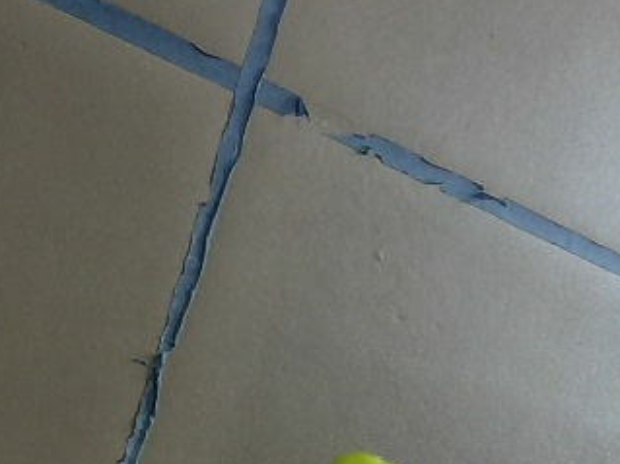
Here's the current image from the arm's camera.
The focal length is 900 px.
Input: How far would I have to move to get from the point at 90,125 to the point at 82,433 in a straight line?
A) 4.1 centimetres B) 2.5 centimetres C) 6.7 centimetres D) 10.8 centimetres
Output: D
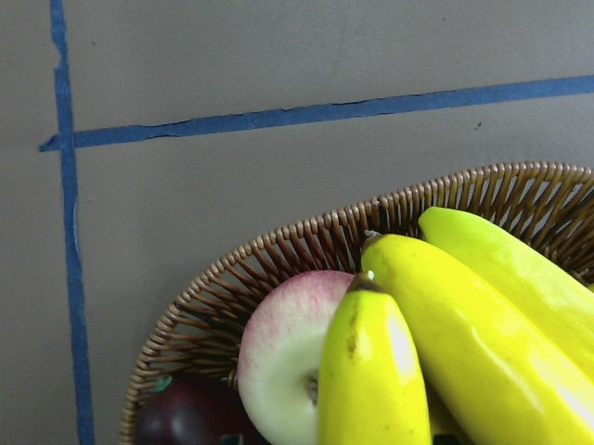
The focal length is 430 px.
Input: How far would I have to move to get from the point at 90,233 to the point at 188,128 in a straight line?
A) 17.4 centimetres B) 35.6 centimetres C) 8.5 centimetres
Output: C
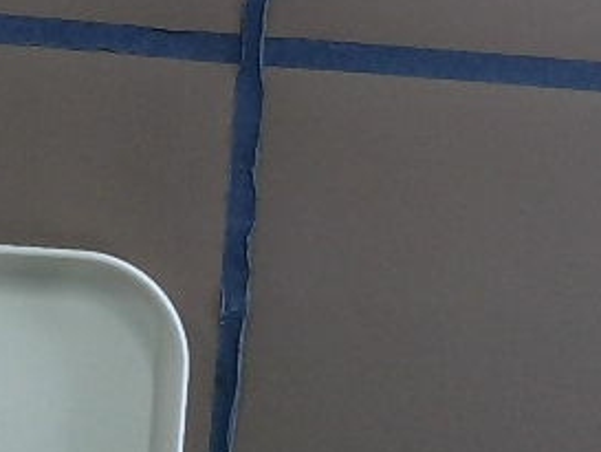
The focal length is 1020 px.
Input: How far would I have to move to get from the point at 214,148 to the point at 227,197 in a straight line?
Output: 1.6 centimetres
